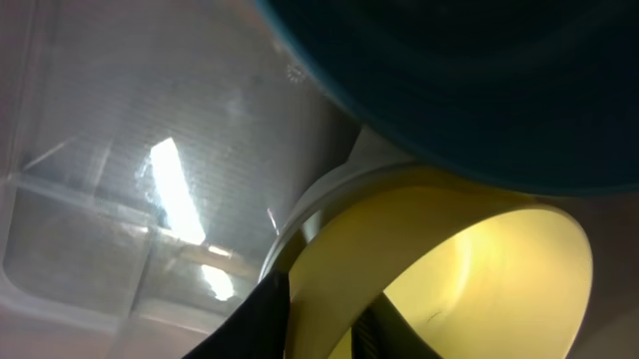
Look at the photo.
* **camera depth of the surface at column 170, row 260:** 0.178 meters
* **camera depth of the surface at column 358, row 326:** 0.075 meters
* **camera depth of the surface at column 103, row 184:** 0.160 meters
